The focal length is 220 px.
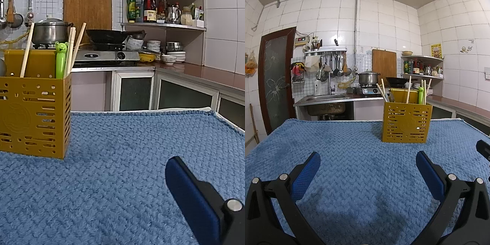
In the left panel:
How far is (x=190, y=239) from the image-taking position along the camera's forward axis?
21.5 centimetres

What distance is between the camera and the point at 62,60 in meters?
0.355

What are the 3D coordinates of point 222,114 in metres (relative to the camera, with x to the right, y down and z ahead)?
(0.528, -0.028, 1.084)

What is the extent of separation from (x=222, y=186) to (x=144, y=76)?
48.42 inches

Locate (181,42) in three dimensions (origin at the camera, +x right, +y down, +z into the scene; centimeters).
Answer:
(58.2, -72.6, 196.0)

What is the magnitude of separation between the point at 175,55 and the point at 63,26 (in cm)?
100.2

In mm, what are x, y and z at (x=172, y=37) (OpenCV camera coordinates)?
(520, -801, 2033)

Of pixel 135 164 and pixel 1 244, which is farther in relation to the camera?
pixel 135 164

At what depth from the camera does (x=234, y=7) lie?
139.4cm

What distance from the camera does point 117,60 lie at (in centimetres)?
141.1

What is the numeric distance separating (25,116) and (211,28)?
1.776 m

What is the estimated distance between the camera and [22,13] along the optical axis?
1.417 m

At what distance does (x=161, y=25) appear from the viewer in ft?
5.477

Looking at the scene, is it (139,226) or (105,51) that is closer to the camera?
(139,226)

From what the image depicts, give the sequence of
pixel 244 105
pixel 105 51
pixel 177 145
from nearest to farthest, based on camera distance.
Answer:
pixel 177 145, pixel 244 105, pixel 105 51

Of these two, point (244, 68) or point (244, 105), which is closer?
point (244, 105)

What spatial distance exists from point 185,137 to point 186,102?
0.889m

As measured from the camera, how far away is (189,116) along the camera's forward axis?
0.594 metres

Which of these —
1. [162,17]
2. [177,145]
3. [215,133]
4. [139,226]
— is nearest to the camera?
[139,226]

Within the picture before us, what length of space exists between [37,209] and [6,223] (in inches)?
1.65

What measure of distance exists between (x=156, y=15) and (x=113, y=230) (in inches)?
72.58

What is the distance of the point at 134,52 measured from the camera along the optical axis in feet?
4.822

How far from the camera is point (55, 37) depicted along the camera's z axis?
1.265 meters
